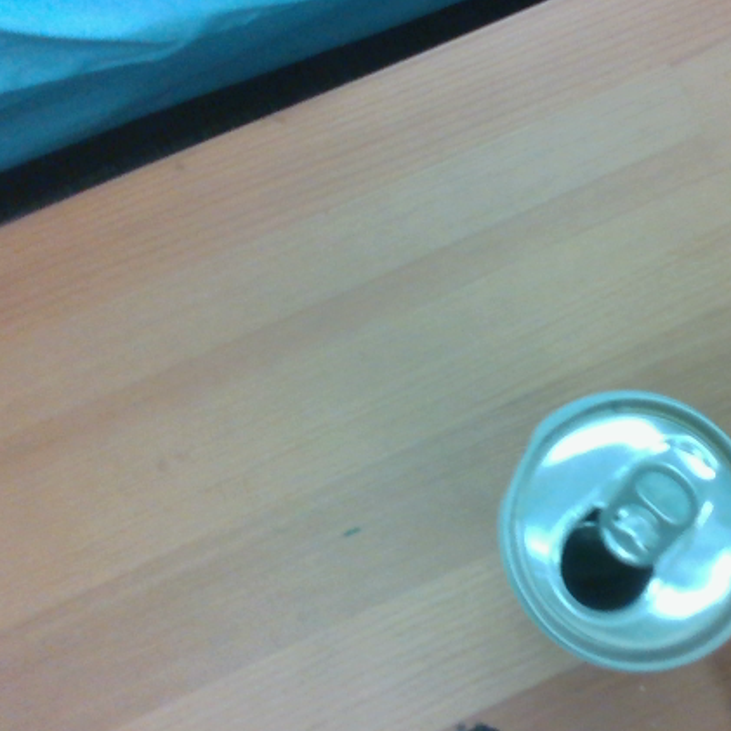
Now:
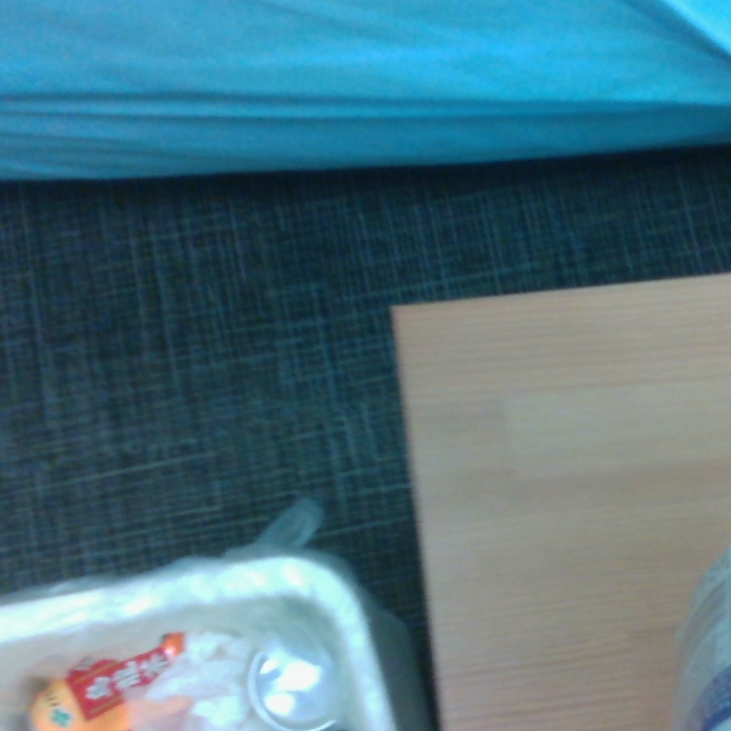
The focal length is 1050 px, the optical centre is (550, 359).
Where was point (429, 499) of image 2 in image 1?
out of view
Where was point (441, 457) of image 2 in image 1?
out of view
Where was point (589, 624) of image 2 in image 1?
out of view
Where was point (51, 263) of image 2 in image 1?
out of view
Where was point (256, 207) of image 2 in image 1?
out of view
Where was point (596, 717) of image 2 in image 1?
out of view
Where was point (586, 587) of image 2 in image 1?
out of view
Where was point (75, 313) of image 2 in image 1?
out of view
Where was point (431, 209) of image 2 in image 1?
out of view
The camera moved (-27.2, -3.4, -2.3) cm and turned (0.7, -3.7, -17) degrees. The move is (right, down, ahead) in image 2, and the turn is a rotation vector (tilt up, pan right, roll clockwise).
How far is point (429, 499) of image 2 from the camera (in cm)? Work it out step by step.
Match in image 1: out of view, so can't triangulate
Estimated depth: about 36.7 cm
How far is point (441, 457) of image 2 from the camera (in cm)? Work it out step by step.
Match in image 1: out of view, so can't triangulate
Estimated depth: about 37.0 cm
